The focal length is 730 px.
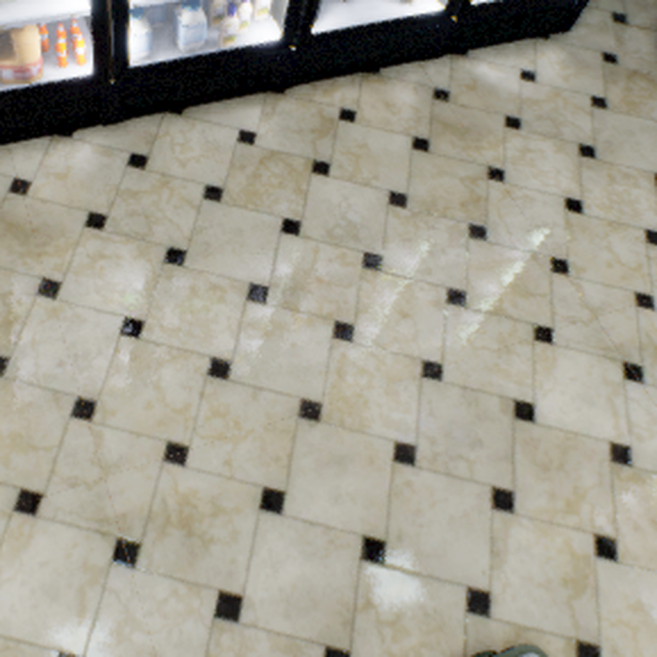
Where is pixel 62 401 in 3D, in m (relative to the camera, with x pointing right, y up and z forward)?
(-1.16, -0.31, 3.02)

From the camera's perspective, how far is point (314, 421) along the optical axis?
10.7ft

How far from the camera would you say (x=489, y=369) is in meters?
3.60

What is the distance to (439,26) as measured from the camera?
4310 millimetres

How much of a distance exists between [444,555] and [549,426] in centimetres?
81

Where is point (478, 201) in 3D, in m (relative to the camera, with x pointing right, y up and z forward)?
(0.78, 0.70, 4.08)

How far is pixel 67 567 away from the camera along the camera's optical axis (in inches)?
108

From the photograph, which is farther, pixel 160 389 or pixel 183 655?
pixel 160 389

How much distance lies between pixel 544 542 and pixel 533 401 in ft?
2.06

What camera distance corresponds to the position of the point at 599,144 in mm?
4488

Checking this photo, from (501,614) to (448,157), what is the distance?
92.4 inches

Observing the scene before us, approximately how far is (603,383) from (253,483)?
1.75 m

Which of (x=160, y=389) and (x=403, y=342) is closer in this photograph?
(x=160, y=389)

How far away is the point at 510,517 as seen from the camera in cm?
329

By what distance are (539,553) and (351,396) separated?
0.98 m

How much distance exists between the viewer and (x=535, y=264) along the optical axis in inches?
156

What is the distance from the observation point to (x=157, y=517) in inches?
115

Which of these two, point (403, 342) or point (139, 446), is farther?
point (403, 342)

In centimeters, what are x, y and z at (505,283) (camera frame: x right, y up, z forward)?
(86, 25, 386)

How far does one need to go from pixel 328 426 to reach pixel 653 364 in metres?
1.66

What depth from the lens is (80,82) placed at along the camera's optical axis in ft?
11.2

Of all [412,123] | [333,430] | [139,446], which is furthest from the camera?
[412,123]

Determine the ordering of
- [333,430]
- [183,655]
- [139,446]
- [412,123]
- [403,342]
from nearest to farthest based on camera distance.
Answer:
[183,655] < [139,446] < [333,430] < [403,342] < [412,123]
